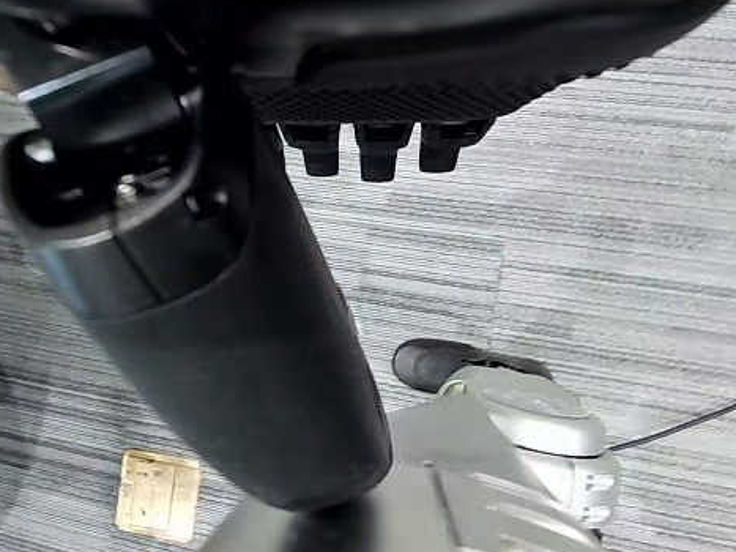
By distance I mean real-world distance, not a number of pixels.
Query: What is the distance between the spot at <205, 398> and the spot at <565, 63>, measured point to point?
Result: 58 mm.
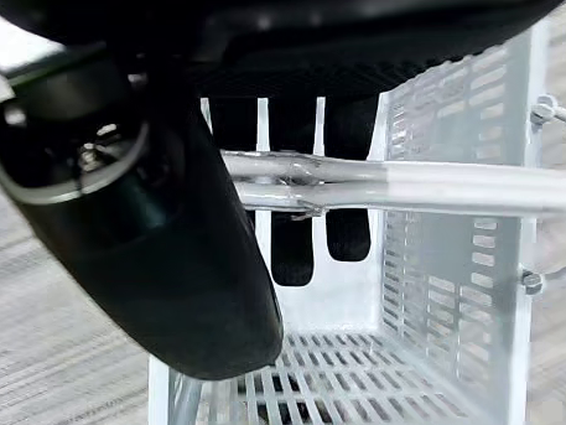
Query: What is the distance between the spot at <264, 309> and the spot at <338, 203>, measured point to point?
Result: 41 mm.
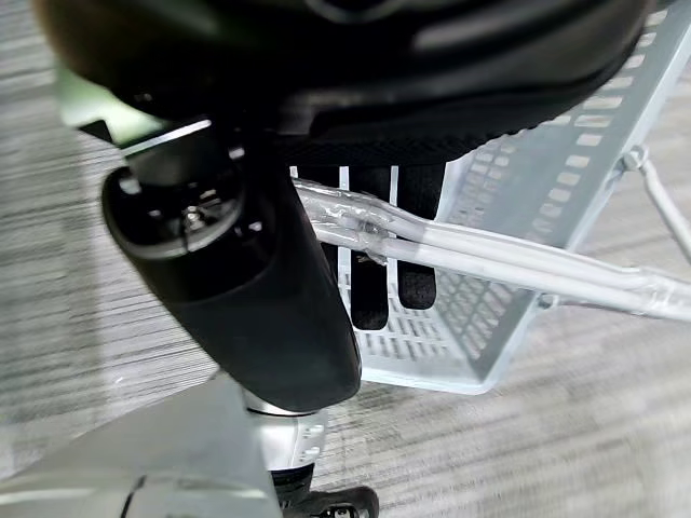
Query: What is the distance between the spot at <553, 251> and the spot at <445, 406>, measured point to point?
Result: 560 mm.
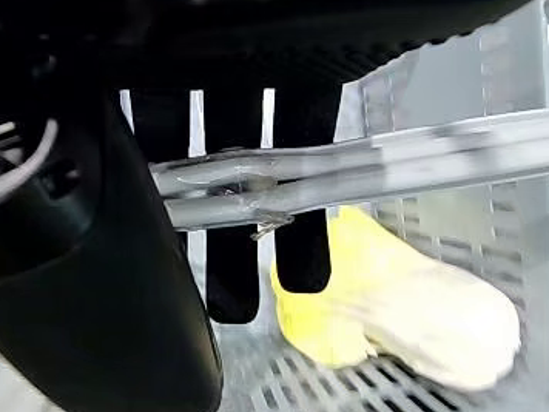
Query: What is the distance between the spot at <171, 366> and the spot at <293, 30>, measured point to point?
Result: 51 mm.
